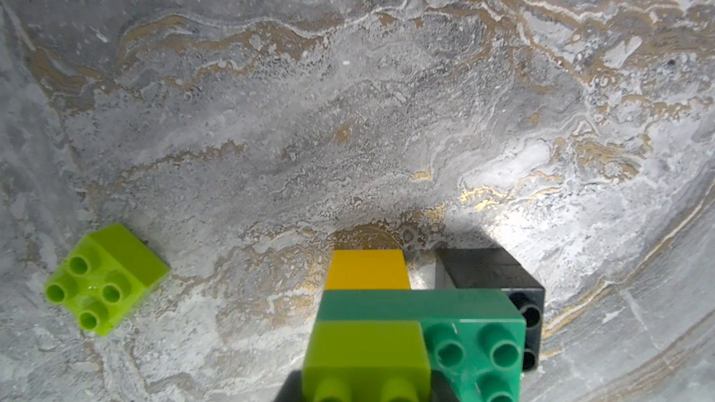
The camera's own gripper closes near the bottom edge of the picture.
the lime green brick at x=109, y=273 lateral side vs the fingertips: Left.
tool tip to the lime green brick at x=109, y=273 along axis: 1.7 inches.
